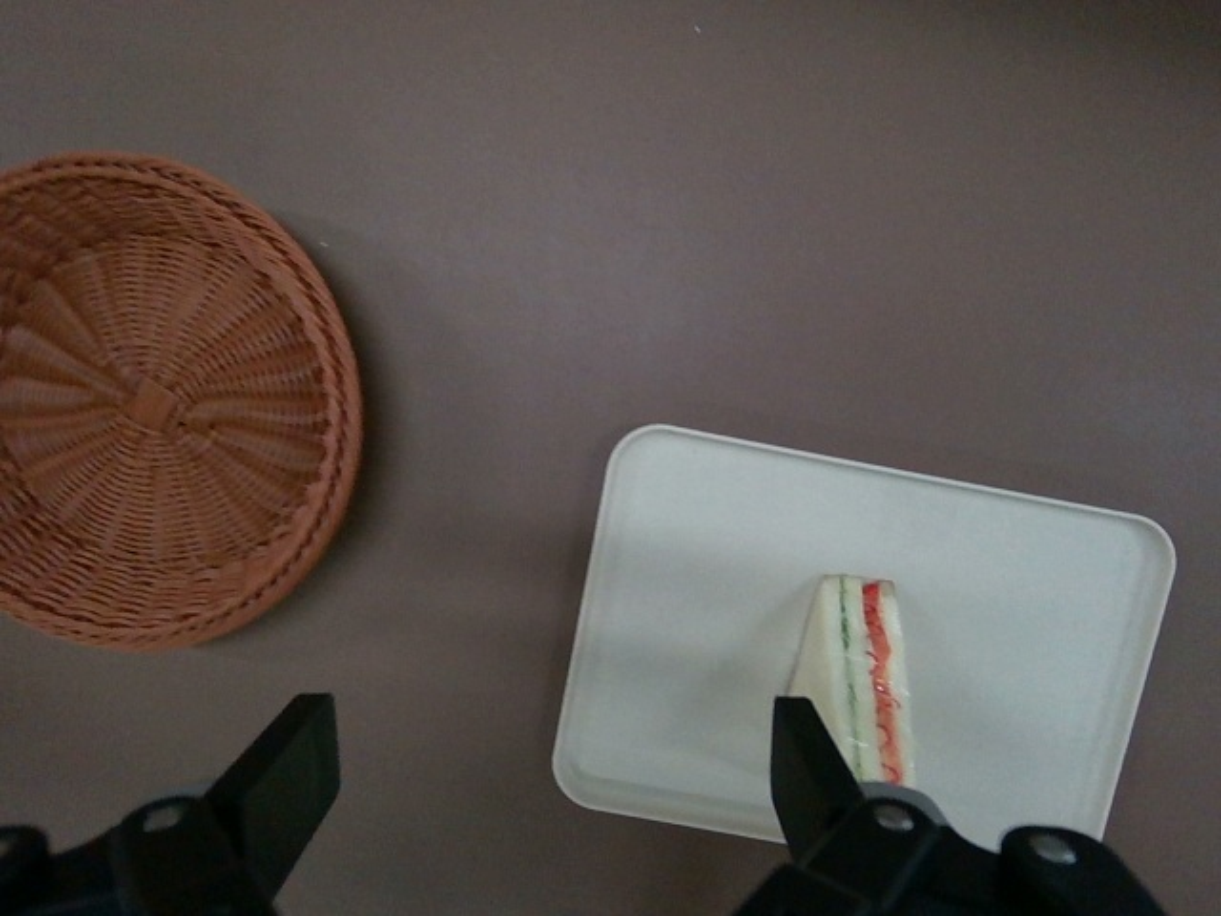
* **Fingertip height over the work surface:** 12.8 inches
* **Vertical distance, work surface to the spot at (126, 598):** 1.2 inches
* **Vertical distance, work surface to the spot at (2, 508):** 0.9 inches
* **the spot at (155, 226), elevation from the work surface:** 0.7 inches
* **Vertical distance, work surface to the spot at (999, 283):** 0.0 inches
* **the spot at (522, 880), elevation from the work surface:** 0.0 inches
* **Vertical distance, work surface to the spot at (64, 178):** 2.0 inches
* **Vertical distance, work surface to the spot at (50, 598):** 1.6 inches
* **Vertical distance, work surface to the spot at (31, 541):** 0.9 inches
